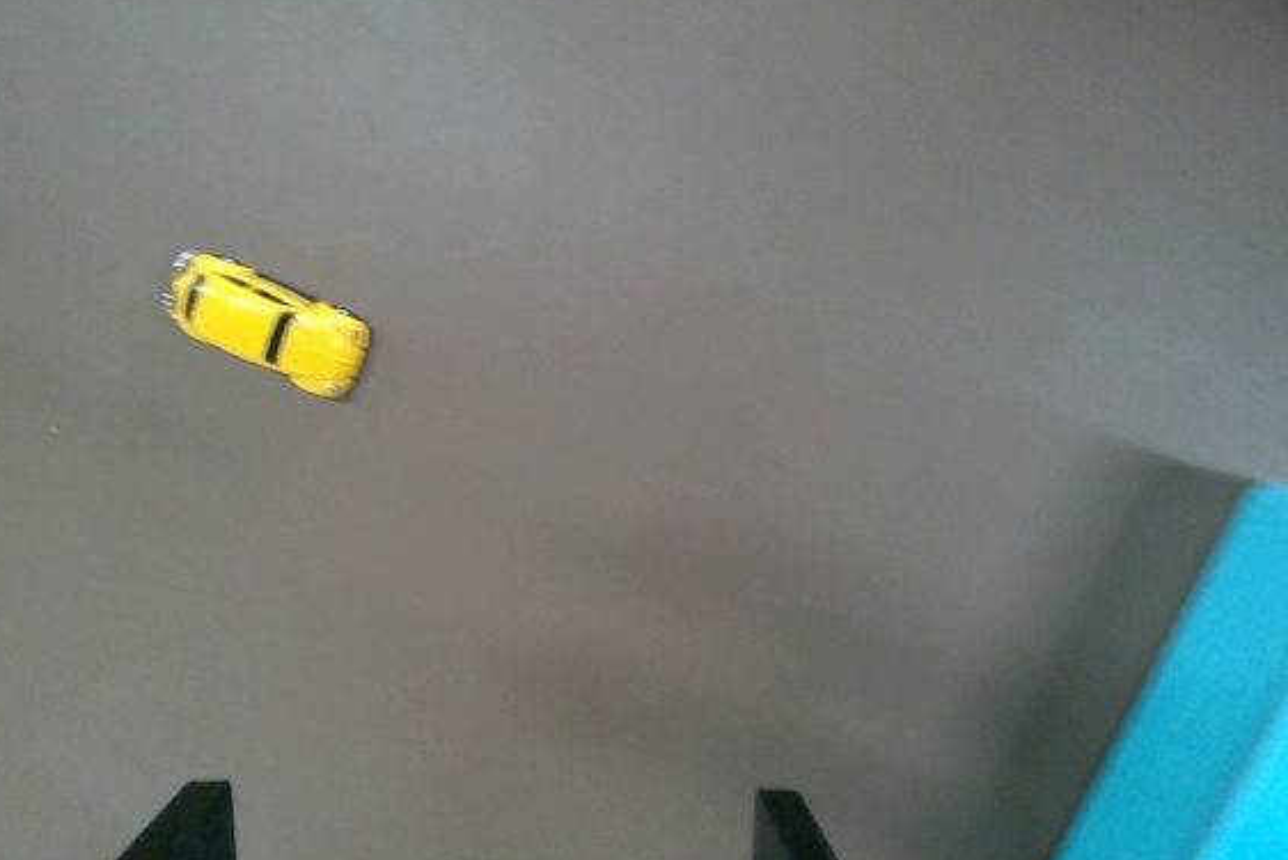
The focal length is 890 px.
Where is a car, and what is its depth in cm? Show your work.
Position in the image: (230, 308)
Edges: (172, 280), (360, 366)
Size in pixels = √((360 − 172)² + (366 − 280)²) = 207 px
Actual size ≈ 10.6 cm
Distance from the camera = focal length × actual size ÷ size in pixels = 890 × 10.6 ÷ 207 = 45.6 cm
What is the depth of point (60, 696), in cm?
55.6
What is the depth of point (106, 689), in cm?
55.2
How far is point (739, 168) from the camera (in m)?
0.456
